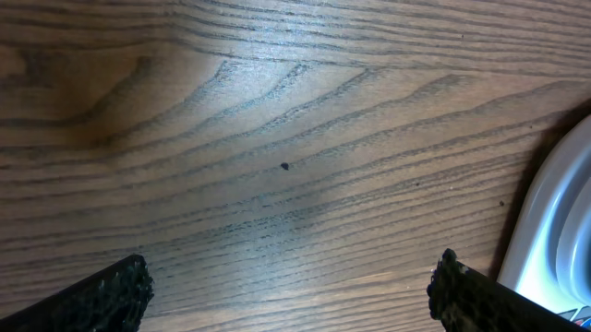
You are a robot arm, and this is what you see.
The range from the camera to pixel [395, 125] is 153 millimeters.
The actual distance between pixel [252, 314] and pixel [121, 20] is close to 151 millimeters.
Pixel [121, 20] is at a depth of 106 millimeters.
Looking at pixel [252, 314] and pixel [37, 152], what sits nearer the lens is pixel [37, 152].
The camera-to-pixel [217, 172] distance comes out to 134 millimeters.
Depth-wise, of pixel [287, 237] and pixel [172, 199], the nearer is pixel [172, 199].
